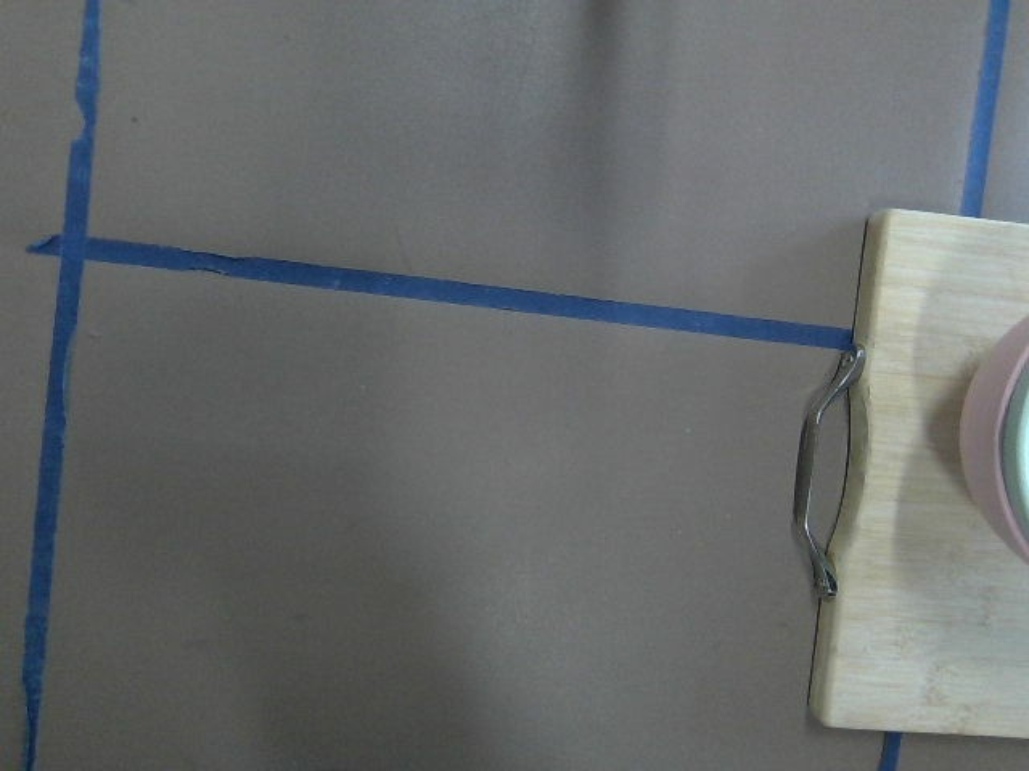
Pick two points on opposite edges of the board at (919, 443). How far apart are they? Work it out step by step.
True span ≈ 23.9 cm
Endpoints: (919, 212), (919, 731)
Span in the image = 731 - 212 = 519 px
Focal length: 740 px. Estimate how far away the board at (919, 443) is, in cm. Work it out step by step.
Depth = focal length * true span / span in the image = 740 * 23.9 / 519 = 34.1 cm
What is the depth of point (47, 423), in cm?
32.5
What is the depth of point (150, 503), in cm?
33.0
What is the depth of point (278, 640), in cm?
33.7
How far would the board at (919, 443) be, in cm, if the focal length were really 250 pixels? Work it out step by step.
Depth = focal length * true span / span in the image = 250 * 23.9 / 519 = 11.5 cm
